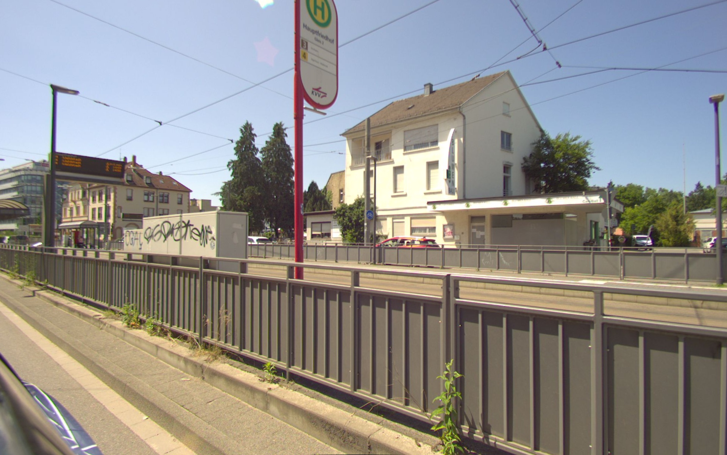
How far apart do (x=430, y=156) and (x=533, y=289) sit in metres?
18.8

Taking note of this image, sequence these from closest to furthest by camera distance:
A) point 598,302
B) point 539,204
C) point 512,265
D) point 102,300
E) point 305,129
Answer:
point 305,129 < point 102,300 < point 598,302 < point 512,265 < point 539,204

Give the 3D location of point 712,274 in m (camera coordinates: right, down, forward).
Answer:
(9.03, 1.19, 9.62)

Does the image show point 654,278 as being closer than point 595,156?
Yes

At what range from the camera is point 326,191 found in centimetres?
6595

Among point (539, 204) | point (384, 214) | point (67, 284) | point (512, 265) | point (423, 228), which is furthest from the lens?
point (384, 214)

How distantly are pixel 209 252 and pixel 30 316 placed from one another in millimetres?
4779

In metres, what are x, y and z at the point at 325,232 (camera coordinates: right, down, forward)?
(-2.91, 0.53, 34.34)

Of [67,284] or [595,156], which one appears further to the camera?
[595,156]

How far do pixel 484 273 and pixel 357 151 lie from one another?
71.7 ft

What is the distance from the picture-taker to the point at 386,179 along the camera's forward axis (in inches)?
1179

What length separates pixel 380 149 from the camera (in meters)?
34.5

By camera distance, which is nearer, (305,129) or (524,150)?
(305,129)

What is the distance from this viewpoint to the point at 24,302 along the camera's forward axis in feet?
24.8

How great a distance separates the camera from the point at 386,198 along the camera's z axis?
2989 cm

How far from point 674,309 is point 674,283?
132 inches

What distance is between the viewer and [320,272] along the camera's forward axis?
14874 mm

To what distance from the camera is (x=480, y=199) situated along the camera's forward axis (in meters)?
22.6

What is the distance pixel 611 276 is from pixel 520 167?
2104 centimetres

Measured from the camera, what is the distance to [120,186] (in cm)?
1070

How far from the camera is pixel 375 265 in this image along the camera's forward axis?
16.4 m

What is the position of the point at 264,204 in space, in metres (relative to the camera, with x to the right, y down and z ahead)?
(-11.94, -2.69, 48.11)

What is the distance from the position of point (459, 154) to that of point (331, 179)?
40.7 metres
